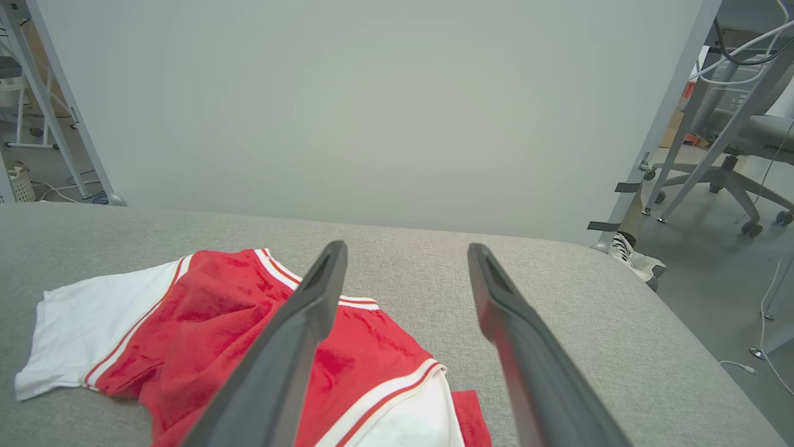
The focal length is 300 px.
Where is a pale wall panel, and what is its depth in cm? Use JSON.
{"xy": [372, 106], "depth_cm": 56.9}
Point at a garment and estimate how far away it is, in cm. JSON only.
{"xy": [204, 323], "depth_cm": 20.6}
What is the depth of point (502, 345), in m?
0.076
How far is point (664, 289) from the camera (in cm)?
101.7
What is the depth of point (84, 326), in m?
0.256
